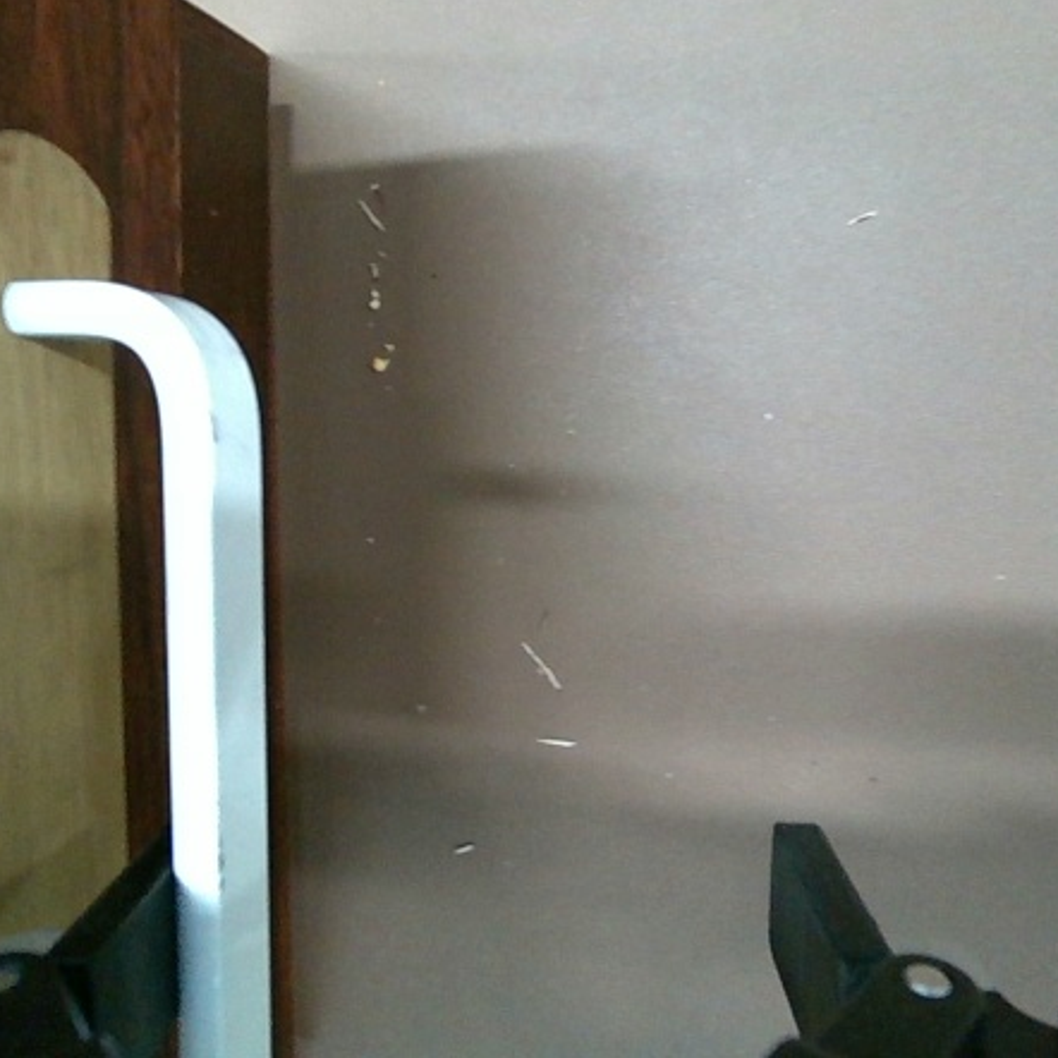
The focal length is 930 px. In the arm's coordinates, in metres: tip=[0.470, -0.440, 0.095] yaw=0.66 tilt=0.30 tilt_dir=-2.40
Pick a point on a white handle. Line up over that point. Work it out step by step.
White handle: at (216, 673)
Where the gripper would land: (633, 671)
Offset right in the picture ≈ -0.021 m
Offset up in the picture ≈ 0.044 m
Picture right, in the arm's axes = (cos(yaw), sin(yaw)) = (cos(0.66), sin(0.66)) = (0.790, 0.613)
Picture up, in the arm's axes = (-sin(yaw), cos(yaw)) = (-0.613, 0.790)
Move = offset right * picture right + offset up * picture up = -0.021 * (0.790, 0.613) + 0.044 * (-0.613, 0.790) = (-0.044, 0.022) m
Target = tip + move = (0.470, -0.440) + (-0.044, 0.022) = (0.426, -0.418) m
Length of the move = sqrt((-0.044)^2 + 0.022^2) = 0.049 m
Lined up before the move (within 0.02 m)? 0.049 >= 0.02, so no
